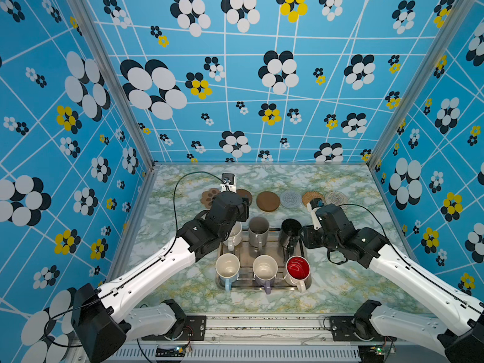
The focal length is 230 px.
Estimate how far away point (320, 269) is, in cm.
87.7
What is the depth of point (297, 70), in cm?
90.3
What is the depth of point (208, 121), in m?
1.080
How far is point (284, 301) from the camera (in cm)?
81.1
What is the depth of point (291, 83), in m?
0.945
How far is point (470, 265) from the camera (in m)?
0.718
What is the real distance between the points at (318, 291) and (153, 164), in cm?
100.7
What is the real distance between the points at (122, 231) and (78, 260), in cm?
27.4
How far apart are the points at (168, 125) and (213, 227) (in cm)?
71.9
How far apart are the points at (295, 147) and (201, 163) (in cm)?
50.3
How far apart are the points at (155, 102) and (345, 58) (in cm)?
78.5
